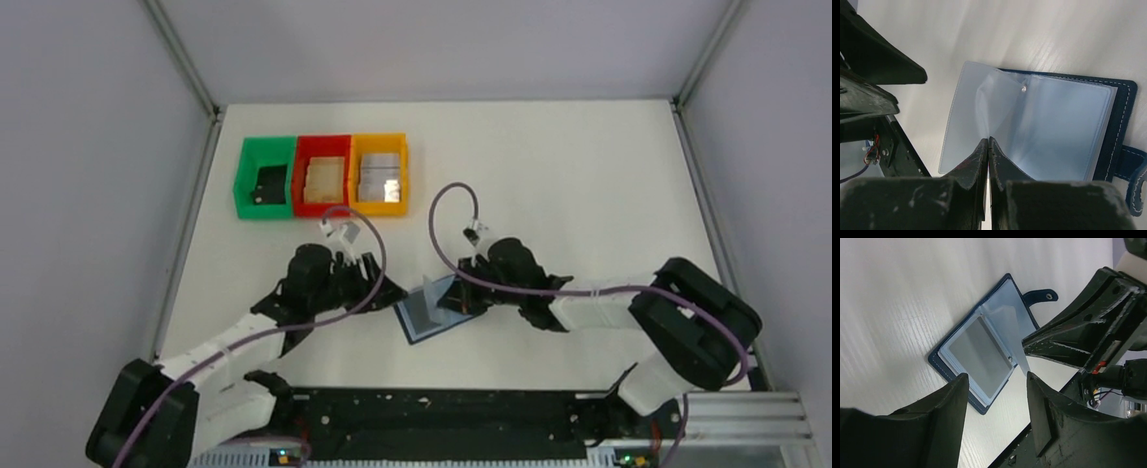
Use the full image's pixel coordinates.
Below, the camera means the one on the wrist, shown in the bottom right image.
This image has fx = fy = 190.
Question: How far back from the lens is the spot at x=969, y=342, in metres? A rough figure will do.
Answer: 0.20 m

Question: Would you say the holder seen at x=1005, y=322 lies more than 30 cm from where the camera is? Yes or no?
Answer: no

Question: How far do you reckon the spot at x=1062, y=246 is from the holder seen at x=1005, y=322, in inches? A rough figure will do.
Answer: 9 in

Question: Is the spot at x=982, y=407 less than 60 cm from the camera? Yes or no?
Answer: yes

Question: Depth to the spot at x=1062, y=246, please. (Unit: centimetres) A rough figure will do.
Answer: 35 cm

